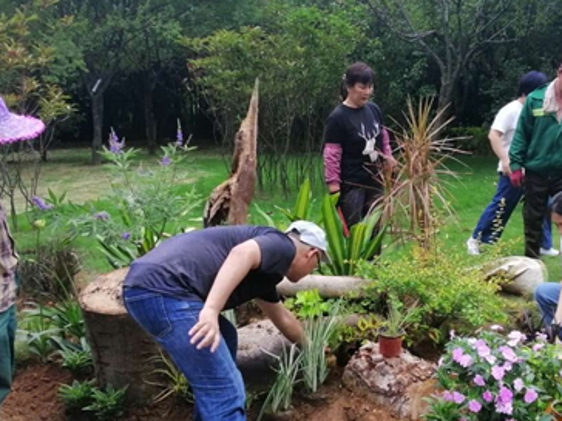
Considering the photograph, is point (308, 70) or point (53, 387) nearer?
point (53, 387)

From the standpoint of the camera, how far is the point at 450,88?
14.1 m

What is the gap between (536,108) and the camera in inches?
205

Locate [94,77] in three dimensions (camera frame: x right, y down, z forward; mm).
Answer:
(-4716, -3375, 18255)

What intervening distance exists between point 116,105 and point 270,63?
13166 millimetres

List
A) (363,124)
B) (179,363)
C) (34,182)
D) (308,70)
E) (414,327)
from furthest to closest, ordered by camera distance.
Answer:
(308,70) → (34,182) → (363,124) → (414,327) → (179,363)

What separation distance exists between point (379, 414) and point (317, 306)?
0.78 m

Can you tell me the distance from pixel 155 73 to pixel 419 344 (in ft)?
54.5

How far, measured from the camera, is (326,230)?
486 cm

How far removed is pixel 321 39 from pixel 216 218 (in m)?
6.63

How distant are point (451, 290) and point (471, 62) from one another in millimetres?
13188

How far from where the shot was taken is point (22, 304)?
5884 millimetres

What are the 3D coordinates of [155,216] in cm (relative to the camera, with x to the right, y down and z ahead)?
(-92, 5, 517)

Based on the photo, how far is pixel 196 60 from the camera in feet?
35.8

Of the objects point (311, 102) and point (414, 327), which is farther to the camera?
point (311, 102)

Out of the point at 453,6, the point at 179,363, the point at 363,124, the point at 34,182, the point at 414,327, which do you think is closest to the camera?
the point at 179,363

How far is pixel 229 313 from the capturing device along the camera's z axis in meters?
4.03

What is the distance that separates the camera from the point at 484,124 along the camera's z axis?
1732 cm

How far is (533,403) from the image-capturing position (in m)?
3.04

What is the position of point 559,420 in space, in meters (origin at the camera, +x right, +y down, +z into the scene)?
(1.37, 1.03, 3.25)

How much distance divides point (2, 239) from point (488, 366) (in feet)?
7.58

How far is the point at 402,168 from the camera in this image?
5.22m

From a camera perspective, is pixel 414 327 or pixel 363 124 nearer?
pixel 414 327
